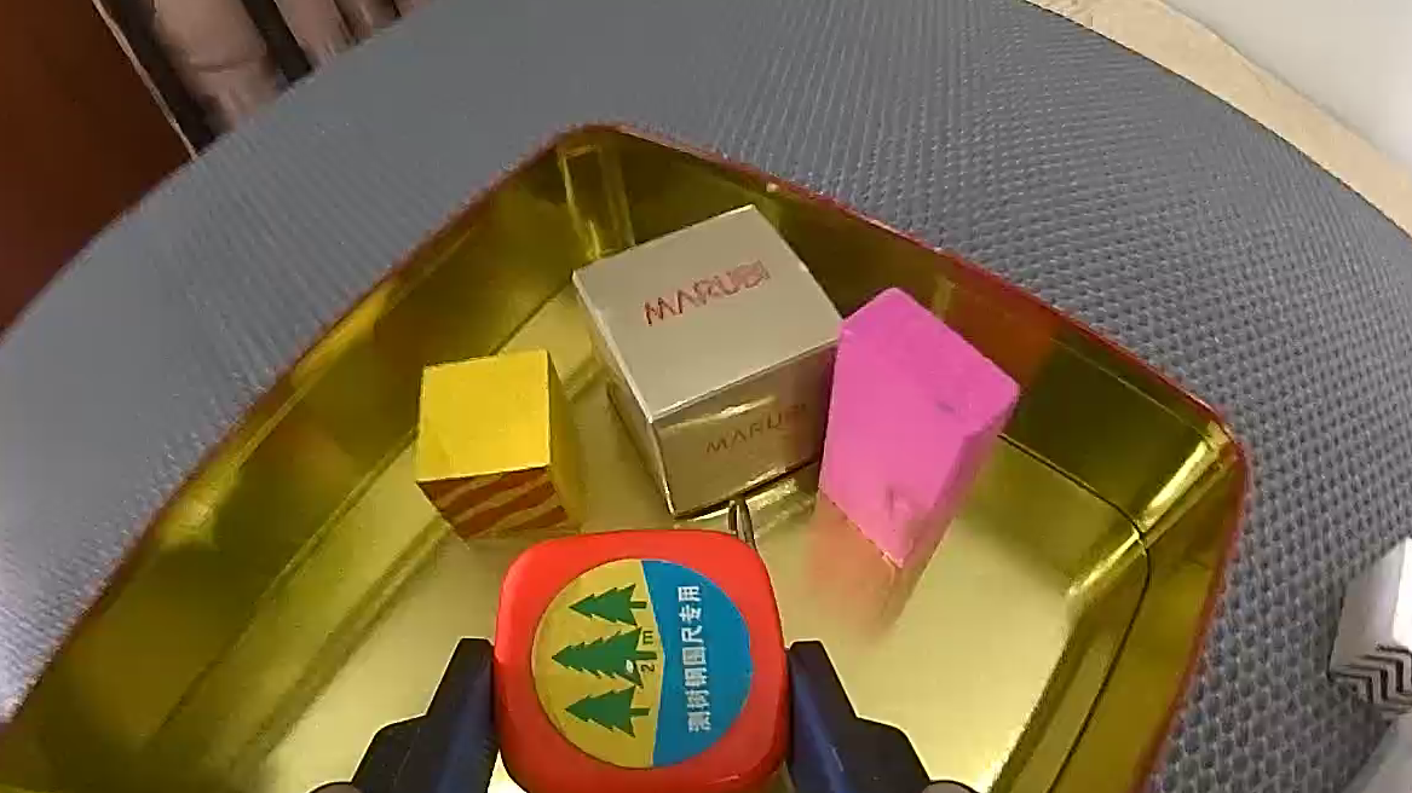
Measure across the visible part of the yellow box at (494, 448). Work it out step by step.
Actual size ≈ 4.0 cm
Edges: (484, 358), (505, 533)
Apparent size = √((505 - 484)² + (533 - 358)²) = 176 px
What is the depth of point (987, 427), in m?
0.112
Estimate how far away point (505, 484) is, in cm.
15.2
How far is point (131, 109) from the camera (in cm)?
53.0
